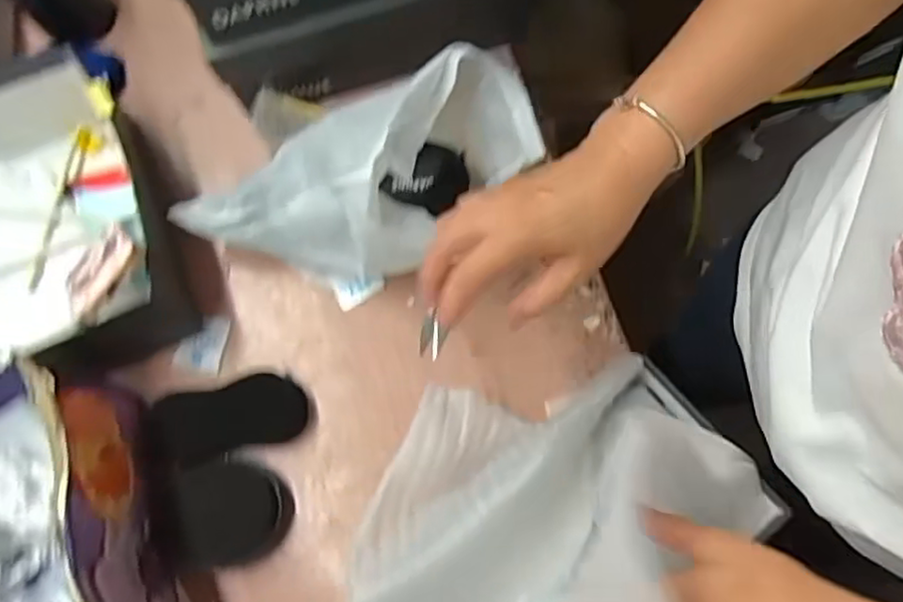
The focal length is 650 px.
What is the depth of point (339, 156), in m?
0.481
